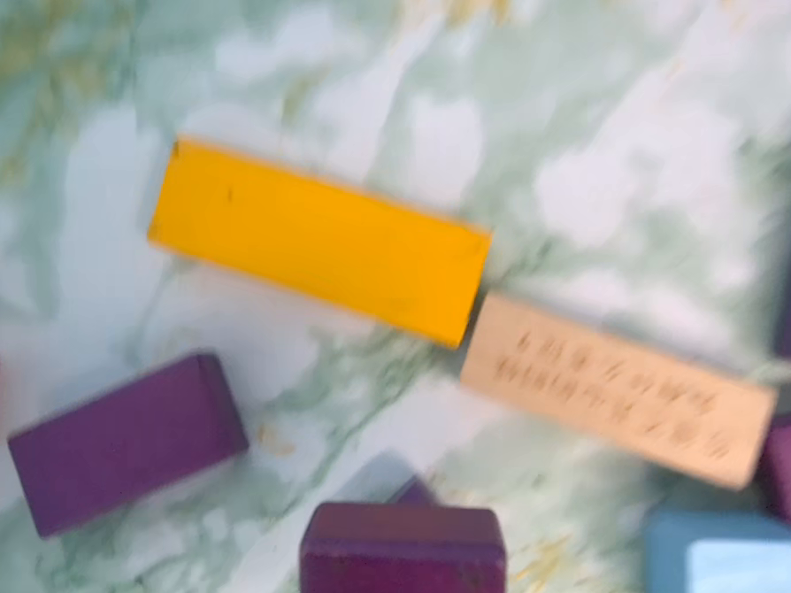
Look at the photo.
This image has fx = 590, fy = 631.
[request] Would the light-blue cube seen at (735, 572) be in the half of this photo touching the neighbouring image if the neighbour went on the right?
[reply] Yes
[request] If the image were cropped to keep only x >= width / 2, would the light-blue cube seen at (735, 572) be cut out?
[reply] No
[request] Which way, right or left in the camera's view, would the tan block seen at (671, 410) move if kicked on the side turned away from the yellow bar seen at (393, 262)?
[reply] Left
